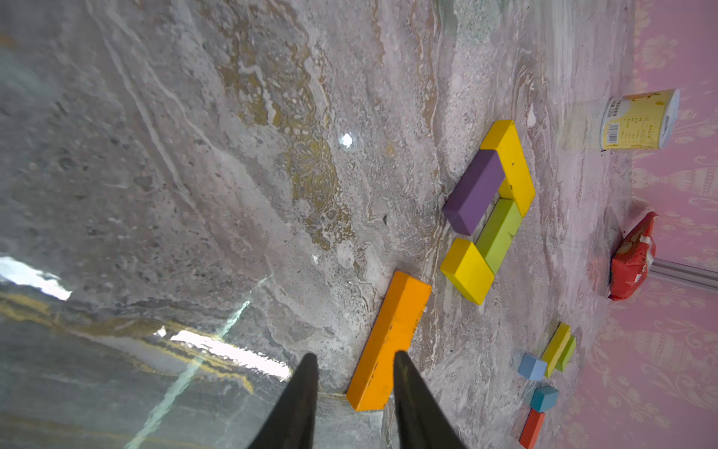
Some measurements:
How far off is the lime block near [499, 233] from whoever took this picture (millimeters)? Its depth is about 224mm.
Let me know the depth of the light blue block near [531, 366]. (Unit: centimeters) I'd estimate 35.6cm.
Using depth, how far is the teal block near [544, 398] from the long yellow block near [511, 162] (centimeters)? Approximately 43.1cm.
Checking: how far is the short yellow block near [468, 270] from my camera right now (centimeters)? 20.6cm from the camera.
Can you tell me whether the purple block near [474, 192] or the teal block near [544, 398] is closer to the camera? That's the purple block.
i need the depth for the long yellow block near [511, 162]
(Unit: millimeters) That's 213mm.
